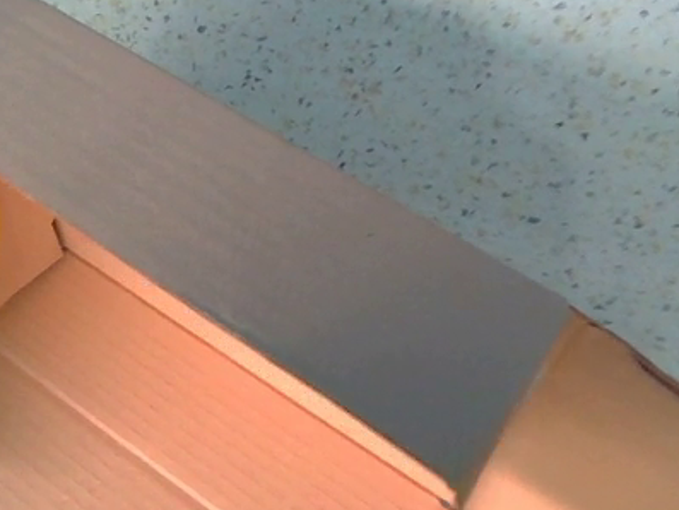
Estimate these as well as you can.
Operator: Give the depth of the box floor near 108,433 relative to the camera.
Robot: around 7 inches
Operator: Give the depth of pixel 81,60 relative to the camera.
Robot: around 5 inches
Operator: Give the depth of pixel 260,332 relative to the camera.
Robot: around 4 inches
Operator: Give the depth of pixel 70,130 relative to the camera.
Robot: around 5 inches
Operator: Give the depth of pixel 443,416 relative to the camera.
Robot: around 4 inches
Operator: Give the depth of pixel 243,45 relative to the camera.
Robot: around 10 inches
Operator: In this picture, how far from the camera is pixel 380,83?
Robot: around 9 inches
